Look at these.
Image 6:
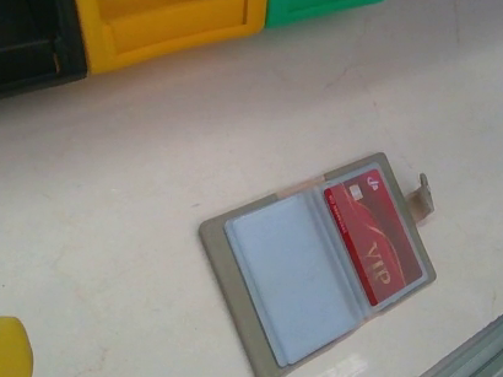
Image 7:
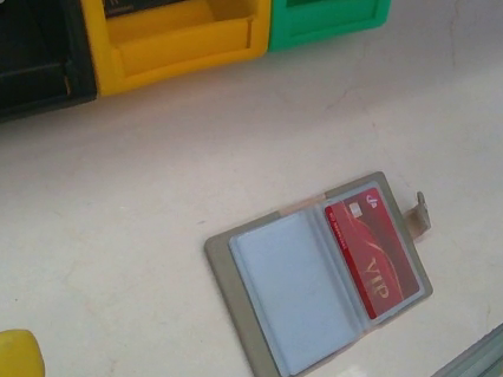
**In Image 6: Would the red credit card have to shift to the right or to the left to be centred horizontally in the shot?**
left

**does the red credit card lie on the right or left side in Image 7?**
right

